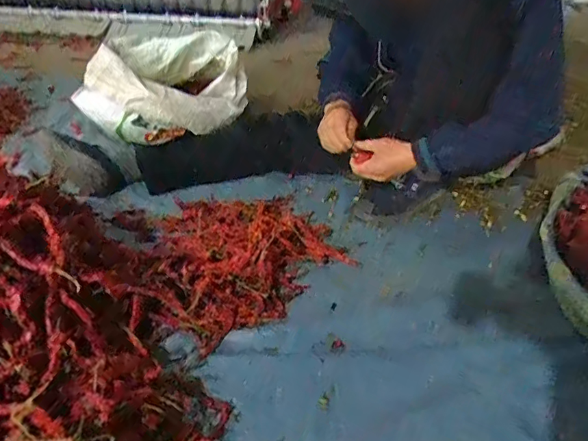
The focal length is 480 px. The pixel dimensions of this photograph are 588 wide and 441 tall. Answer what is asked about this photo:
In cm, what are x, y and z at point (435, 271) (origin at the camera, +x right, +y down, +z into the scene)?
(26.5, 9.6, 89.7)

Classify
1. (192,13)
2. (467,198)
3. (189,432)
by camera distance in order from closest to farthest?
(189,432) → (467,198) → (192,13)

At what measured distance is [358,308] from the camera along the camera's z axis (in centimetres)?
80.6

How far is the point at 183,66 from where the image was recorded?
4.525 ft

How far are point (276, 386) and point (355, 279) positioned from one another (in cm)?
26.4

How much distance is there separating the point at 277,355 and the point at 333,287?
176mm

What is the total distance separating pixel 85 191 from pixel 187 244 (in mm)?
456

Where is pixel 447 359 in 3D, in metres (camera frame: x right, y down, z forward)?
(0.234, 0.211, 0.729)

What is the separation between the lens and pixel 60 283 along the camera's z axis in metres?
0.610

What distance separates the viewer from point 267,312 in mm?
784

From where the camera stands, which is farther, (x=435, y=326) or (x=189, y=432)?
(x=435, y=326)

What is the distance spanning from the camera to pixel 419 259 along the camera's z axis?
3.059 feet

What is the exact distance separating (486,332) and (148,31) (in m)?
2.395

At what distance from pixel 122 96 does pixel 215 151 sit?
29.2 cm

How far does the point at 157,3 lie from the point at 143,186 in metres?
1.805

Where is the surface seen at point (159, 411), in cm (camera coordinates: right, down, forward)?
(-15.4, 21.8, 54.7)

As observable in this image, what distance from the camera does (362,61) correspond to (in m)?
1.082

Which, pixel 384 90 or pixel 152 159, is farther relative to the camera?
pixel 152 159

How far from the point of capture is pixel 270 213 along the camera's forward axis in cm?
97.5

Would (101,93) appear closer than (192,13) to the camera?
Yes

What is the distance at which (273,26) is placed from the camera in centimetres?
249.4

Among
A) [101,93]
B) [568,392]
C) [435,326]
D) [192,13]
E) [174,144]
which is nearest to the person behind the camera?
[568,392]

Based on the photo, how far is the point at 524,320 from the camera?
31.97 inches
